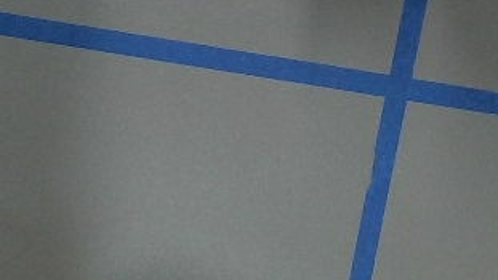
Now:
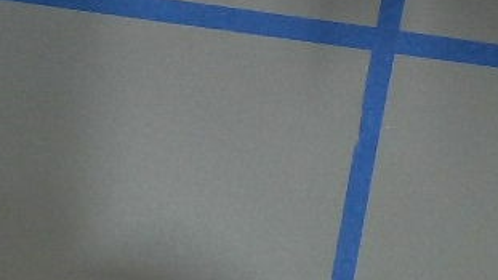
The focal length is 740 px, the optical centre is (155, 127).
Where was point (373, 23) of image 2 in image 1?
[387, 70]
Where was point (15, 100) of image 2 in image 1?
[39, 137]
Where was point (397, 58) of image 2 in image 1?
[409, 104]
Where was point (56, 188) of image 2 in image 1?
[77, 223]
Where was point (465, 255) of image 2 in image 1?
out of view
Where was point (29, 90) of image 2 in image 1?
[53, 128]
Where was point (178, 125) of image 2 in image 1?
[197, 165]
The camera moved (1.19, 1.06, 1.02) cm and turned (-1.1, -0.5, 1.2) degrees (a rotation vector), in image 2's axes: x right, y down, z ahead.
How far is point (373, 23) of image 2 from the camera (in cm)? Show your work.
Match in image 1: (387, 70)
Lens distortion: small
Corrected for the turn = (387, 70) rotated by (1.1, 0.5, -1.2) degrees = (393, 51)
Parallax in y = 51 - 23 = 28 px
Pixels from centre = 51 - 127 = -76 px
Depth = (focal length × move down - pixels from centre × move ahead) / parallax = (740 × 1.06 - (-76) × 1.02) / 28 = (784.4 - (-77.52)) / 28 = 861.92 / 28 = 30.8 cm
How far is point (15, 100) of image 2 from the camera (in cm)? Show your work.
Match in image 1: (39, 137)
Lens distortion: small
Corrected for the turn = (39, 137) rotated by (1.1, 0.5, -1.2) degrees = (46, 125)
Parallax in x = 46 - 15 = 31 px
Pixels from centre = 46 - 155 = -109 px
Depth = (focal length × move right - pixels from centre × move ahead) / parallax = (740 × 1.19 - (-109) × 1.02) / 31 = (880.6 - (-111.18)) / 31 = 991.78 / 31 = 32.0 cm
